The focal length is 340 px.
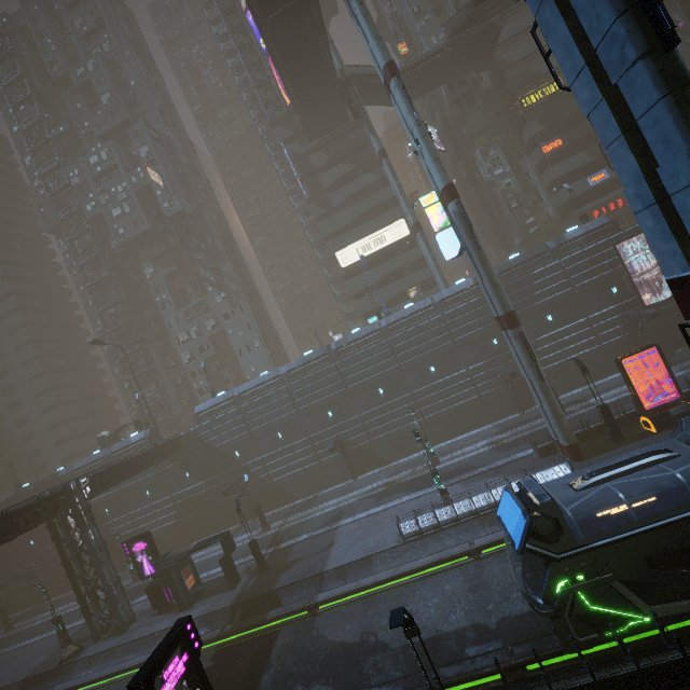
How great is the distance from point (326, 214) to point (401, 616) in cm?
4781

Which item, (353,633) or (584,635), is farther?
(353,633)

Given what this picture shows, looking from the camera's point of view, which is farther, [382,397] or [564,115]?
[564,115]

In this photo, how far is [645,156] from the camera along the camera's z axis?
7.86 m

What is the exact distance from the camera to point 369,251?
47.0 metres

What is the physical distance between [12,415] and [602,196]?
312ft

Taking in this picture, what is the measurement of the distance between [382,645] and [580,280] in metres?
33.2

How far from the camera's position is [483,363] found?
3419 cm

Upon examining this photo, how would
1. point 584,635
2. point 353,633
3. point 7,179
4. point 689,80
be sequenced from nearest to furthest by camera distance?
point 689,80 < point 584,635 < point 353,633 < point 7,179

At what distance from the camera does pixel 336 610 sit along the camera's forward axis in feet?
64.7

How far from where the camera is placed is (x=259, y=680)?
17.3 m

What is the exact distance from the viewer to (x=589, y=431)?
2320 cm

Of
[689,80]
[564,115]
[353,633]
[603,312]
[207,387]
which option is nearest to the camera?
[689,80]

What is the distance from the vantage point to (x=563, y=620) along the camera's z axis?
11.4 meters

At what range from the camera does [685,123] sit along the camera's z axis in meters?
6.65

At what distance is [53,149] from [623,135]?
7910 centimetres

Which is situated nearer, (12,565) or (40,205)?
(12,565)

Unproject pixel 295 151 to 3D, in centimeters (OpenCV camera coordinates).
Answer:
(-689, -2719, 4847)

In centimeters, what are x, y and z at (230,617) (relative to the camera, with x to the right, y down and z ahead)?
(-759, 1800, 2281)

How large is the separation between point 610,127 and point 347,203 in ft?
144

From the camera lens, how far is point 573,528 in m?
12.6

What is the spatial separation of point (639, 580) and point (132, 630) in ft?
107

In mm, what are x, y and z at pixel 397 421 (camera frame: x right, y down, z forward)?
(5399, 7849, 35625)
